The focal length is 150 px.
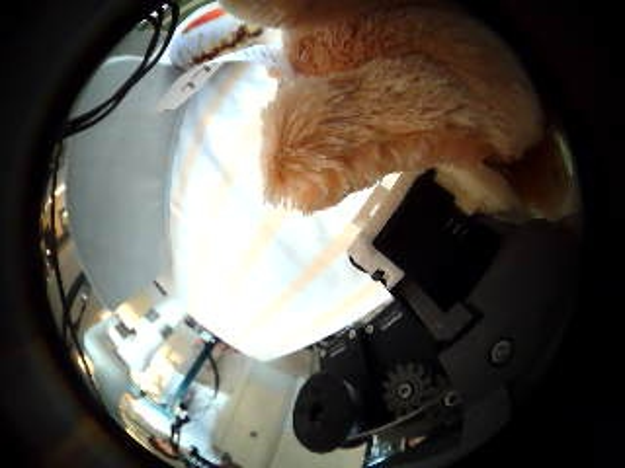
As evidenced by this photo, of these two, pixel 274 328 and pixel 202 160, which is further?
pixel 274 328

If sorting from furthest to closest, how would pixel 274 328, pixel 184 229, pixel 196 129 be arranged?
pixel 274 328 > pixel 184 229 > pixel 196 129

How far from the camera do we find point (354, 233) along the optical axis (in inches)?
5.28

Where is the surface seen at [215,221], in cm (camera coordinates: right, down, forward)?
(-11.4, -1.0, 15.6)

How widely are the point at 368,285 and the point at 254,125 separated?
19.8cm

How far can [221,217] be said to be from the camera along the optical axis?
0.499 feet

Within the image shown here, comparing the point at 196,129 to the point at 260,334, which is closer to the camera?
the point at 196,129

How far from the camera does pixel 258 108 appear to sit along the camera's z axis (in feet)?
0.343

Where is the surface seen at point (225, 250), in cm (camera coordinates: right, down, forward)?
(-10.9, 2.6, 16.9)

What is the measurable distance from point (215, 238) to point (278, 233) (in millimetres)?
89

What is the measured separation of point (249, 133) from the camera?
0.115 metres

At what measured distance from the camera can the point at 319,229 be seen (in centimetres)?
13.9

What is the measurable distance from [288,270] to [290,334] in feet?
0.465

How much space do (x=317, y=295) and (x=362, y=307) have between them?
0.059 meters

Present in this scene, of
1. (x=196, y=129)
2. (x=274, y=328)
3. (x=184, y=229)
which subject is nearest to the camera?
(x=196, y=129)

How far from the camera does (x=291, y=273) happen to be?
164mm

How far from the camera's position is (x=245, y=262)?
0.558ft

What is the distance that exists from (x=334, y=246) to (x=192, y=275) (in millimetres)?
251

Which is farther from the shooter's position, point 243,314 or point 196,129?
point 243,314

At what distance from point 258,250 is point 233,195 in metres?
0.065

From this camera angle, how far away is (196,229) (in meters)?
0.166

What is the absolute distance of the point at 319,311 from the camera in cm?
18.1

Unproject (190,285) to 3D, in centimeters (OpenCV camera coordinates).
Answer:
(-23.6, 10.8, 22.4)
